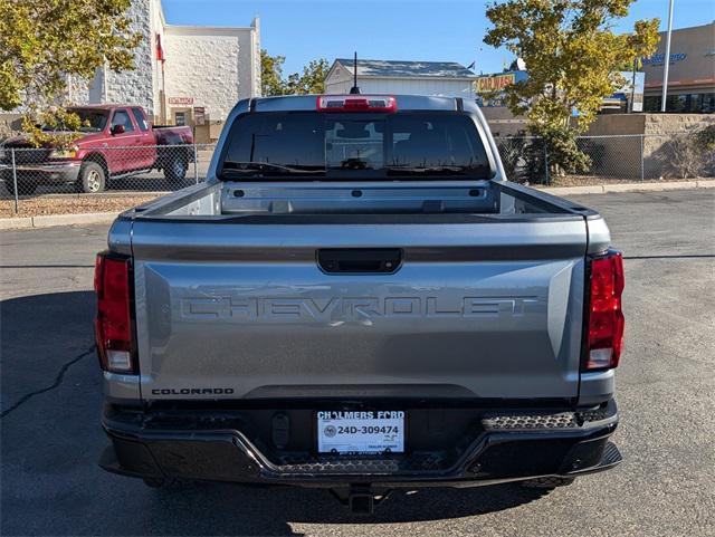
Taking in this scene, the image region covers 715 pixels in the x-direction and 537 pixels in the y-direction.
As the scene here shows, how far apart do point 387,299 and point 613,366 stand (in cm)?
97

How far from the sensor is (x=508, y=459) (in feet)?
9.28

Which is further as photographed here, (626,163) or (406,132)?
(626,163)

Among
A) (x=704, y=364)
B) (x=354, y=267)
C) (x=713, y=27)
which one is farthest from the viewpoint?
(x=713, y=27)

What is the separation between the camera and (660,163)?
67.3 ft

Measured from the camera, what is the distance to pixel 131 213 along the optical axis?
2895mm

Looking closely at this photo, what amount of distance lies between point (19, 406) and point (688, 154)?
19.9m

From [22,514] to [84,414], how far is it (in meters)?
1.30

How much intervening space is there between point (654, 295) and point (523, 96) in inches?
488

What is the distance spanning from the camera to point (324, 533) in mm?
3498

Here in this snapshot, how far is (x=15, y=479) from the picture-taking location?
4.07 meters

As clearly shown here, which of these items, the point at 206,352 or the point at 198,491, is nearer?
the point at 206,352

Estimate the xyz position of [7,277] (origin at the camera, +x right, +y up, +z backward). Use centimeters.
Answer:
(-440, -11, -912)

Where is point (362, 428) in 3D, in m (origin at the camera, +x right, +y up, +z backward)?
(0.02, -0.63, -2.88)

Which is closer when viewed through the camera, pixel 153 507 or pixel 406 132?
pixel 153 507

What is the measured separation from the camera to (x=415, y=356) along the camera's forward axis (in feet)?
9.17

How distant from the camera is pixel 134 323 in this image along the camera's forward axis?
2764 mm

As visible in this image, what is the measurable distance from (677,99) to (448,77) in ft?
53.0

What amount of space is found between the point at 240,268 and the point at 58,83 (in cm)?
1315

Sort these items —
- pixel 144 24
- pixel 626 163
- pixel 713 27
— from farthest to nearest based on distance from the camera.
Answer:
pixel 713 27 > pixel 144 24 > pixel 626 163

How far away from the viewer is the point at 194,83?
40.2 meters

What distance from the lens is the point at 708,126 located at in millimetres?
20750

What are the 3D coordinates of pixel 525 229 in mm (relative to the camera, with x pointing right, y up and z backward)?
(622, 145, -2684)
